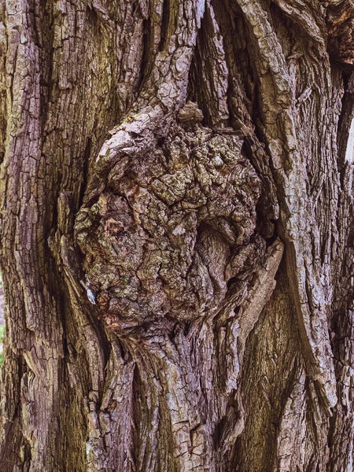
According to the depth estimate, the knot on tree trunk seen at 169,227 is 0.643 m from the camera.
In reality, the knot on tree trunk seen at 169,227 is 0.195 m wide.
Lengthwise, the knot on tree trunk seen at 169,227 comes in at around 0.280 m.
